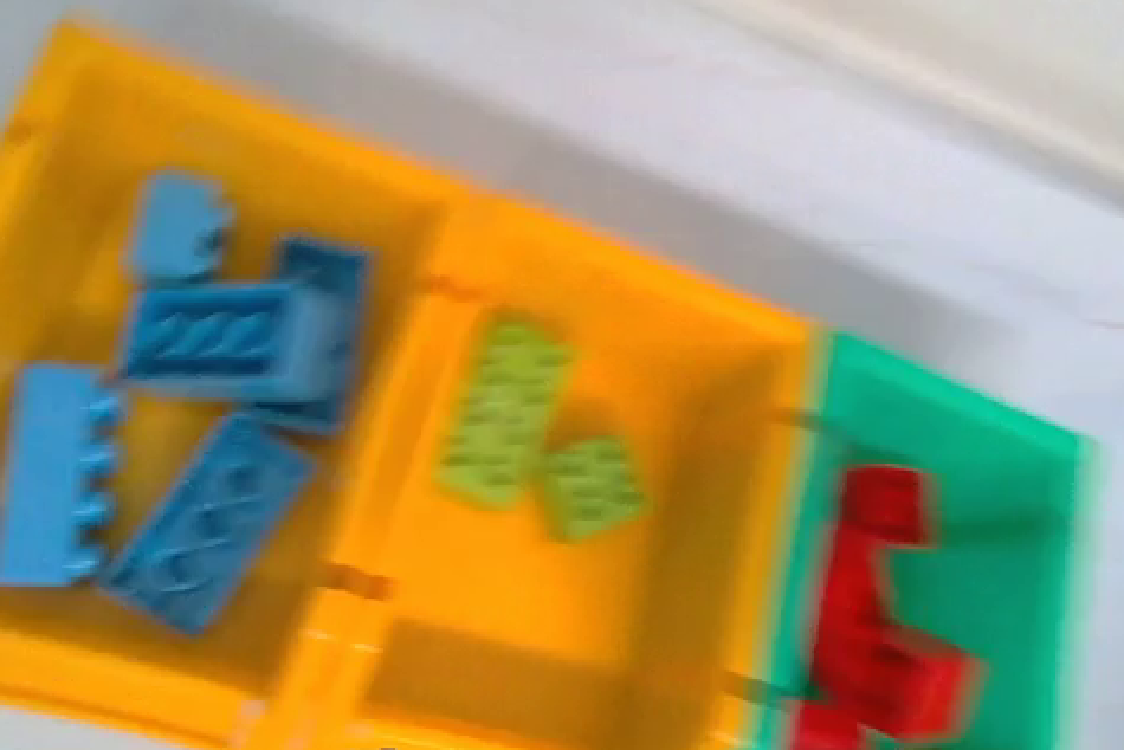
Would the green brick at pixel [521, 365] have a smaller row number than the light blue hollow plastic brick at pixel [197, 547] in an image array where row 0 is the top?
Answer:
Yes.
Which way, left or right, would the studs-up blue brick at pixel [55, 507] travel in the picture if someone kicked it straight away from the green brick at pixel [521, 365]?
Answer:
Left.
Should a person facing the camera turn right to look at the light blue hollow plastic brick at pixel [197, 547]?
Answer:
Yes.
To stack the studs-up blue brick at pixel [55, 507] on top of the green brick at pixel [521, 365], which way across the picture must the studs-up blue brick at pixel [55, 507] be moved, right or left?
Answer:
Right.
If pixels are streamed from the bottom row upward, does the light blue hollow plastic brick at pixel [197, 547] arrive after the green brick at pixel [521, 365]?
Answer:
No.
